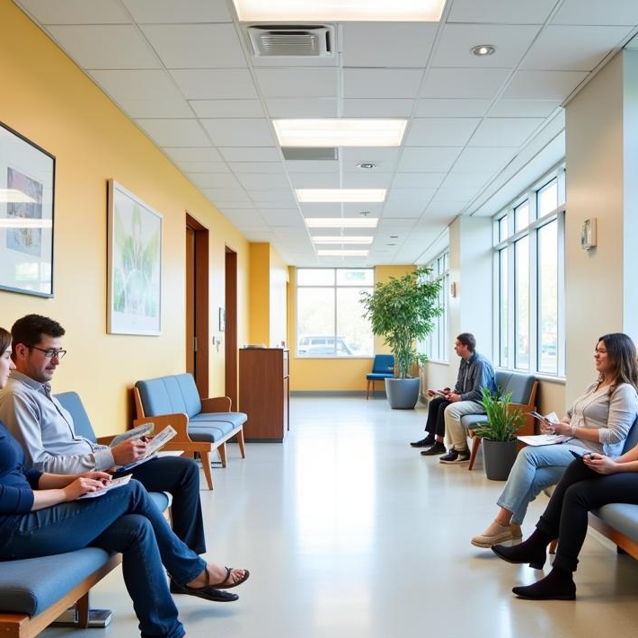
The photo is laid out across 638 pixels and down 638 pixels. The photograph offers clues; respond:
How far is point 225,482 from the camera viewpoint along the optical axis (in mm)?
5612

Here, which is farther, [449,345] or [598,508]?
[449,345]

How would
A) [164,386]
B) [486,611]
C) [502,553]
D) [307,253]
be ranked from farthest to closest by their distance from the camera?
1. [307,253]
2. [164,386]
3. [502,553]
4. [486,611]

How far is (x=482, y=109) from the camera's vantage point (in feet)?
16.4

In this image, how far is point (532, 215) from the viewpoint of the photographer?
292 inches

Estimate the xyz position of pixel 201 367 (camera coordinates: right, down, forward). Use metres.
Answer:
(-1.38, 0.58, 8.26)

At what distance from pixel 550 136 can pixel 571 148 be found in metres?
0.90

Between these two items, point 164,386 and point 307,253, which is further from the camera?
point 307,253

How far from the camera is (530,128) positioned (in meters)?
5.42

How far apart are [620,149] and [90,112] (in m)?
3.24

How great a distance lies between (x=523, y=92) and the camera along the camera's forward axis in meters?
4.66

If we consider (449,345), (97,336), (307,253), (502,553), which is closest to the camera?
(502,553)

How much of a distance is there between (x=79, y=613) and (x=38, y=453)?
2.15 ft

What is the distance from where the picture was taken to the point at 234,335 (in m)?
9.97

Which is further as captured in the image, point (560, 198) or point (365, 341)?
point (365, 341)

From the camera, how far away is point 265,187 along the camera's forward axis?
752cm

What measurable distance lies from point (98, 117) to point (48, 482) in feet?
9.51

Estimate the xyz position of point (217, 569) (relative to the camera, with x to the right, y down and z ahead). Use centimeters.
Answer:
(-43, 106, 291)

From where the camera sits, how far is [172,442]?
5.32 meters

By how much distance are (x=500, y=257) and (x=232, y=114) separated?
4876 millimetres

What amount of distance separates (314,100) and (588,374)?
2636 millimetres

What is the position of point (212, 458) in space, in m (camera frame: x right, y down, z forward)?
(-1.06, 1.40, 6.94)

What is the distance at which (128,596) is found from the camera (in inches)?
121
